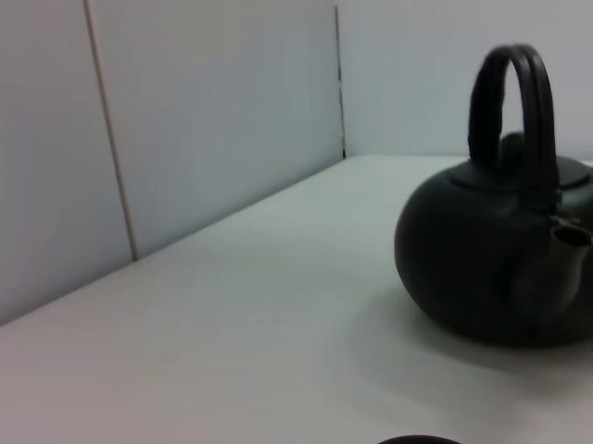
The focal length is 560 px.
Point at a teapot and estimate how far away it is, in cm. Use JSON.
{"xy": [491, 268], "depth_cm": 27.4}
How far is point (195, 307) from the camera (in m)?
0.392
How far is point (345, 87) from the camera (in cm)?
76.8
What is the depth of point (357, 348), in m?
0.322
